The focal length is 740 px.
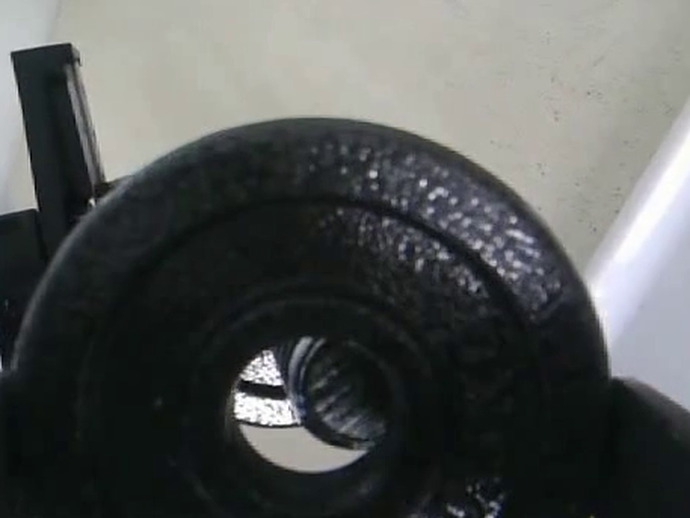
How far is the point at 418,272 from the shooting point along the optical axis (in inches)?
3.59

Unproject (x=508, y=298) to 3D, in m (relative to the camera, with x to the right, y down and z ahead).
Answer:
(0.020, 0.005, 0.092)

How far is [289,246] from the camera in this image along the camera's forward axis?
9.0cm

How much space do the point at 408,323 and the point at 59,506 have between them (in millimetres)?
48

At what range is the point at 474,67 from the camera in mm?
341

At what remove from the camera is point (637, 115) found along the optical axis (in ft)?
0.919

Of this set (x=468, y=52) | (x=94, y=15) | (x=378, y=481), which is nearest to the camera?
(x=378, y=481)

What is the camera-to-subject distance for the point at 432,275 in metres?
0.091

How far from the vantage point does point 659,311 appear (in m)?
0.267

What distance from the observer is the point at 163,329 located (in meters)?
0.090

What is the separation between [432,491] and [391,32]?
327 millimetres

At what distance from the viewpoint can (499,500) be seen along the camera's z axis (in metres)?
0.094

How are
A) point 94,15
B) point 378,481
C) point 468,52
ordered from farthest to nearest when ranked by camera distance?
point 94,15, point 468,52, point 378,481

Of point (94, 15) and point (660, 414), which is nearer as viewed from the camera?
point (660, 414)

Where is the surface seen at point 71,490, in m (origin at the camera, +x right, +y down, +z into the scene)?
(-0.033, 0.028, 0.091)

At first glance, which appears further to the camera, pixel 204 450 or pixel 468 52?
pixel 468 52

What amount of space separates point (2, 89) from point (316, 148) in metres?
0.800

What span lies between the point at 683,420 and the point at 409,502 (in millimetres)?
33

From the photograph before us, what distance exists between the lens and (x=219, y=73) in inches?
20.32

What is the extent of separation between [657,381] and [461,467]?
7.79 inches

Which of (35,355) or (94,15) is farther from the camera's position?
(94,15)

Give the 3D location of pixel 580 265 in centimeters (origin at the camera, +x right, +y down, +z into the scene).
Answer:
(9.1, 0.2, 29.3)
